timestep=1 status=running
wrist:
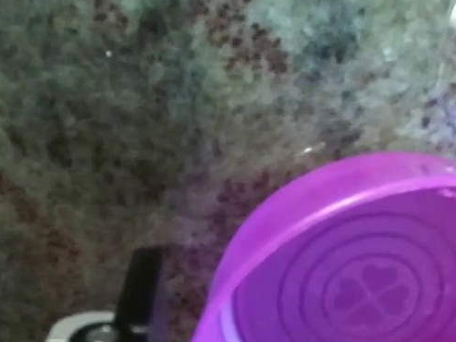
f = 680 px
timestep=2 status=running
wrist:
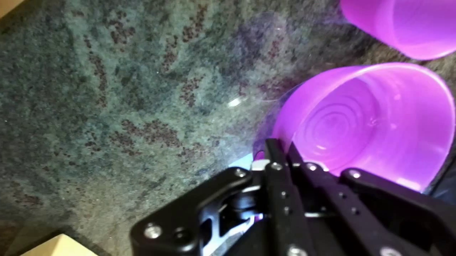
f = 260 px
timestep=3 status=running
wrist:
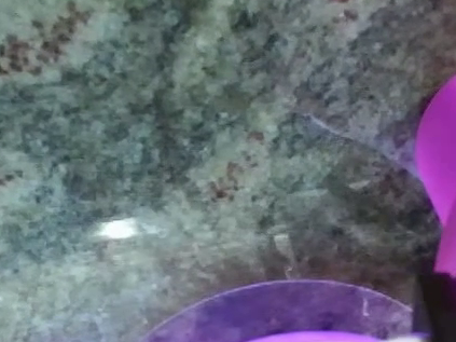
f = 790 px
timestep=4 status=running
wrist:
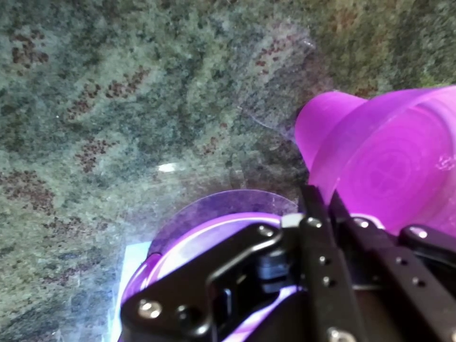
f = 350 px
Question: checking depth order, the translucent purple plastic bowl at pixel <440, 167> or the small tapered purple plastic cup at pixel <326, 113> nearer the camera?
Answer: the translucent purple plastic bowl

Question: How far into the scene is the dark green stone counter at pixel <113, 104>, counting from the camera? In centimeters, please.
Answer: 25.4 cm

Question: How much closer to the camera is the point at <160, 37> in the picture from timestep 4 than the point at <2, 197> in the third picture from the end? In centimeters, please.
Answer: 4.3 cm

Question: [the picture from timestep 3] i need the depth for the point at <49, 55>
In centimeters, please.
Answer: 25.9 cm

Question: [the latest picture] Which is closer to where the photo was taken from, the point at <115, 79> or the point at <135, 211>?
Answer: the point at <115, 79>

